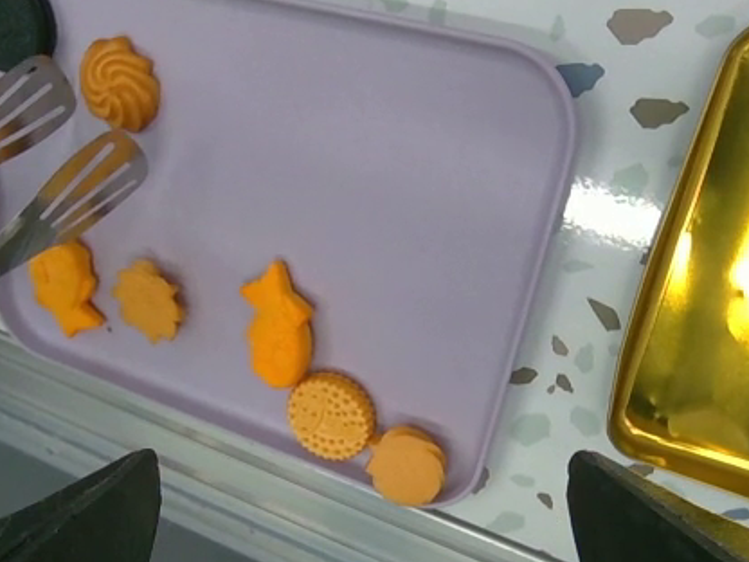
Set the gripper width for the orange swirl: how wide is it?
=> 0.041 metres
